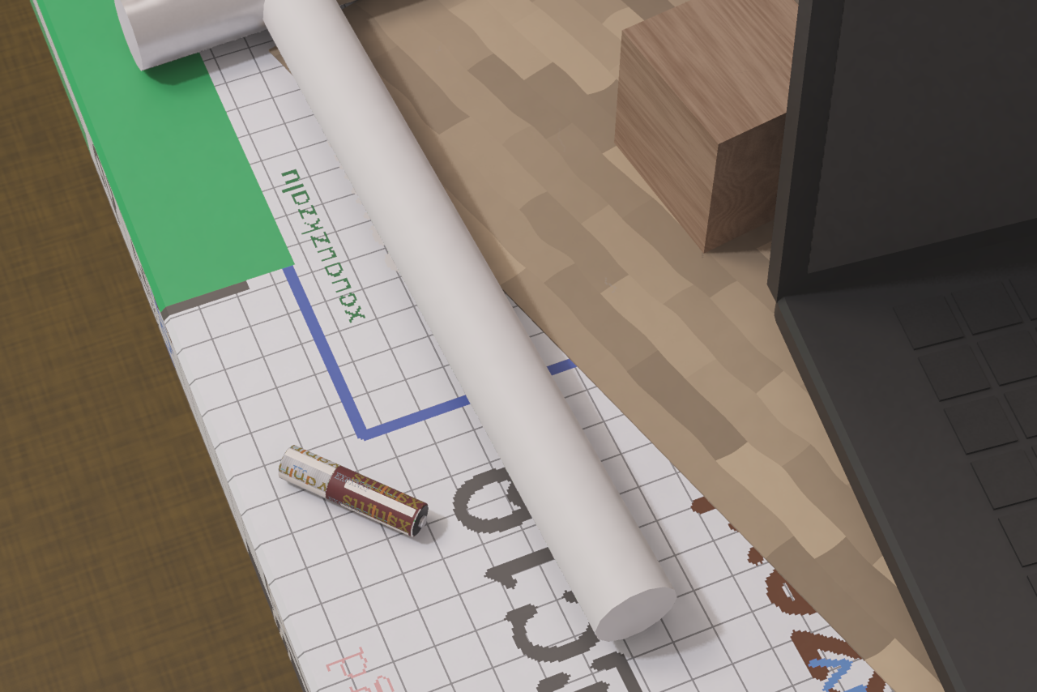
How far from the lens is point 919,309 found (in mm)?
607

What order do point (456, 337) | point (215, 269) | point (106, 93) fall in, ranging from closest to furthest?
point (456, 337)
point (215, 269)
point (106, 93)

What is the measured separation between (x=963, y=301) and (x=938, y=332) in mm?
14

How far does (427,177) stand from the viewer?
621mm

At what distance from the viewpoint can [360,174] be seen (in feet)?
2.055

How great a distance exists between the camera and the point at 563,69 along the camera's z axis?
26.71 inches

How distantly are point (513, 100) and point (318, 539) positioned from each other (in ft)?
0.575

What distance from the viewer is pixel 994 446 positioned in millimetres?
579

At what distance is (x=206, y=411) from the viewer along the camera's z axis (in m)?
0.601

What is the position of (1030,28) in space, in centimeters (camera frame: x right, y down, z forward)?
(14.0, -8.7, 55.2)

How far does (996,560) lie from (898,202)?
0.356ft

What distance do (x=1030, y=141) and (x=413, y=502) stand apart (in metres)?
0.208

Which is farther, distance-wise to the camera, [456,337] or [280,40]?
[280,40]

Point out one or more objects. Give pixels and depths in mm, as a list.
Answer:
- block [709, 111]: 598 mm

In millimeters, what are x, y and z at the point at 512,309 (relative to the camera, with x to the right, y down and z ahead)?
(-2, -11, 598)

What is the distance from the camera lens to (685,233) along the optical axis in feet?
2.096

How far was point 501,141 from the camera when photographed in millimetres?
660

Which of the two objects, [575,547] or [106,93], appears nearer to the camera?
[575,547]
